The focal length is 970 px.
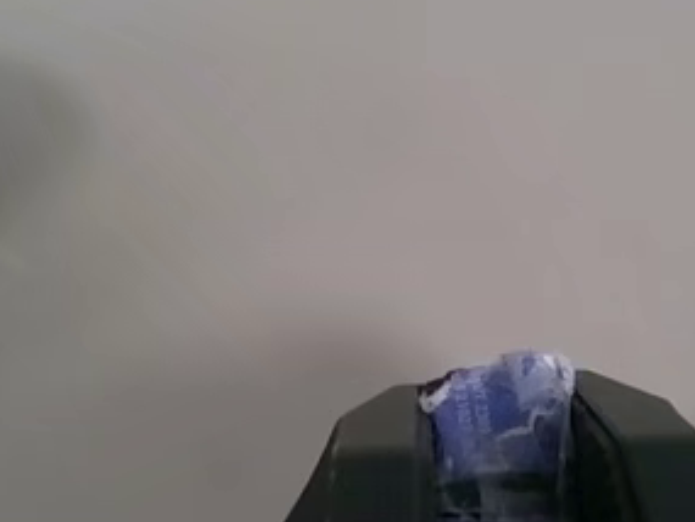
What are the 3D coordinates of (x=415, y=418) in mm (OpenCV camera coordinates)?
(6, 14, 83)

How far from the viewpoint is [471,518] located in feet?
0.26

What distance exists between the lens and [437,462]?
0.277 feet

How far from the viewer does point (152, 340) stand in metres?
0.12

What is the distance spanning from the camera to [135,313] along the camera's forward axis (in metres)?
0.12

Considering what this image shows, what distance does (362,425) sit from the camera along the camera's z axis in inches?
3.18

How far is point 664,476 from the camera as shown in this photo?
67 mm

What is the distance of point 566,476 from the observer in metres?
0.08

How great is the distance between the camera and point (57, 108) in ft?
0.49

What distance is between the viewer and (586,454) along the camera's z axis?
78 millimetres
